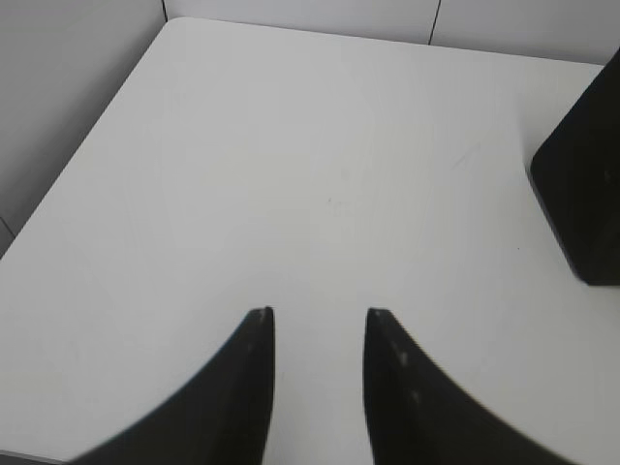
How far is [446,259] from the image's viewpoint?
1.391ft

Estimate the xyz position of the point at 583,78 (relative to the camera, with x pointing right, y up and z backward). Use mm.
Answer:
(368, 186, -648)

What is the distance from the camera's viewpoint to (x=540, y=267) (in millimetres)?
423

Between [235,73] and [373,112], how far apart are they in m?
0.18

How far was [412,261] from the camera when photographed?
420 mm

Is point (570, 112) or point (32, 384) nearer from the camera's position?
point (32, 384)

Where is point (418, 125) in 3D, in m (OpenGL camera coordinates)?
(0.126, 0.107, -0.559)

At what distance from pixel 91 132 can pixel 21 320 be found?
0.739ft

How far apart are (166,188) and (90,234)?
80mm

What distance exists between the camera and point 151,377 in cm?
34.1

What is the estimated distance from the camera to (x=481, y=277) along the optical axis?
16.24 inches

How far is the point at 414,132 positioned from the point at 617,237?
239 mm

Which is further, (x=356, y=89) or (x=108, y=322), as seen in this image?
(x=356, y=89)

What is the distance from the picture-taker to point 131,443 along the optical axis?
0.225 feet

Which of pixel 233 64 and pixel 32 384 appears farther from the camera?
pixel 233 64

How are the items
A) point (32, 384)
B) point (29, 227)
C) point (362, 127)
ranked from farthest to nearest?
point (362, 127) → point (29, 227) → point (32, 384)

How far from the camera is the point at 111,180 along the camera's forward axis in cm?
46.6

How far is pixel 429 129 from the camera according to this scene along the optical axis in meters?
0.55

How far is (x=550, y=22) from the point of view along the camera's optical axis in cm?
65.0

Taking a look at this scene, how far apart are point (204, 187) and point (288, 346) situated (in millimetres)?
186

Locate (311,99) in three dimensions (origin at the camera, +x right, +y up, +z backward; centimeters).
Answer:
(0.2, 14.2, -57.7)

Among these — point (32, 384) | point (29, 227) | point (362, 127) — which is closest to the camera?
point (32, 384)

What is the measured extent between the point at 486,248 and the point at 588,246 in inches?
3.13
